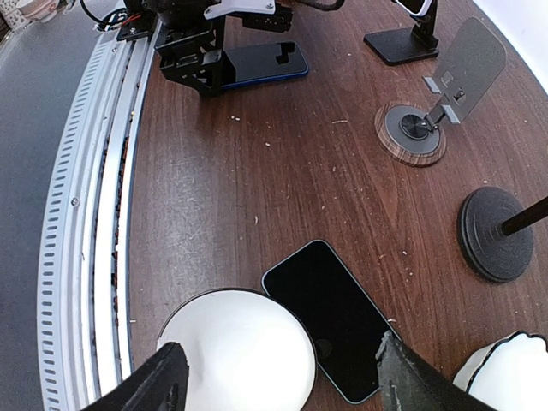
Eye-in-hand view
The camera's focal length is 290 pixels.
From the jaws, how far left or right is the stand located at (493, 224) (inches)? Count left as positive.
-9

side-to-side offset of the phone located at (311, 282) from fingertips
Measure in inches. Count left as positive.
-1

Need depth of the phone located at (311, 282) from the camera. Measure in inches.
10

Find the depth of the stand located at (493, 224). Measure in inches.
10

